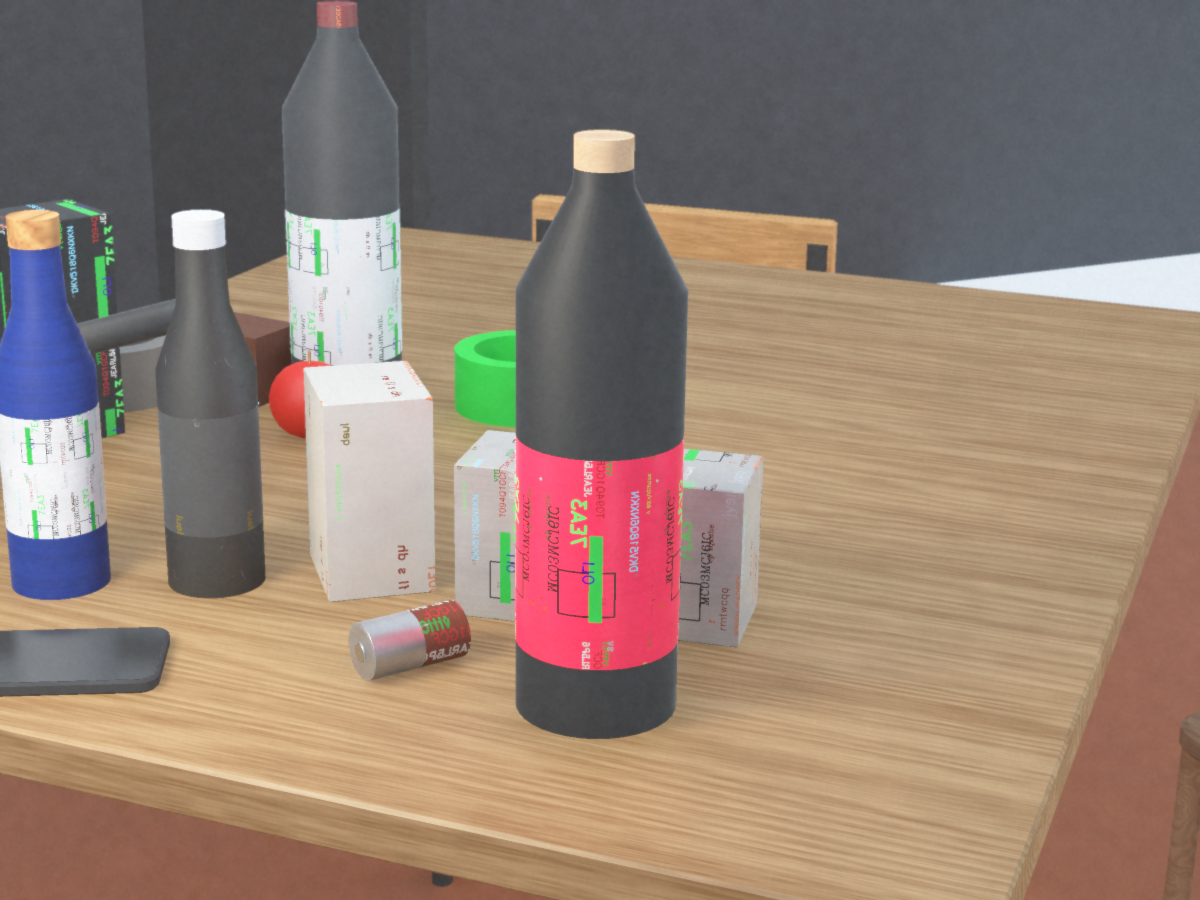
Input: Could you estimate how far the bottle located at (49, 426) is from the camera? Roughly is fine.
Output: 1.18 metres
Input: From where the camera is, is the surface at (114, 392) the more distant one compared to the battery located at (409, 640)?
Output: yes
Input: From this vantage point, how far off is the surface at (374, 141)? Roughly is fine.
Output: 1.50 metres
Input: Please report the distance between the lens and the surface at (386, 422). Roughly is fine.
Output: 1.19 metres
Input: is the camera less than 0.7 metres away from the surface at (293, 646)
Output: no
Input: What's the distance to the surface at (95, 640) from the camera position? Roughly is fine.
Output: 1.14 metres
